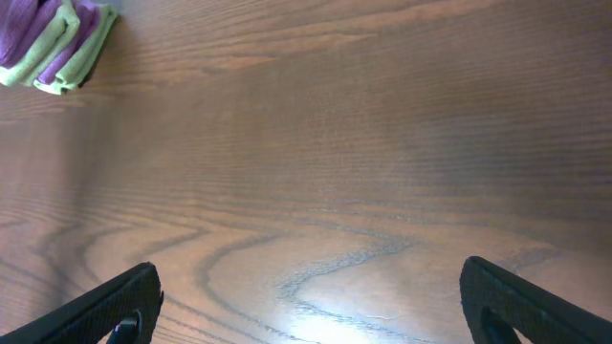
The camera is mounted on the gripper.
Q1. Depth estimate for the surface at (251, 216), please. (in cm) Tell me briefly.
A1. I'd say 28.8 cm.

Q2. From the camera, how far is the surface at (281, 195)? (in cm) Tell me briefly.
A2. Estimated at 27.9 cm.

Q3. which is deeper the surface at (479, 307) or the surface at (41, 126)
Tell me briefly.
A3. The surface at (41, 126) lies farther out.

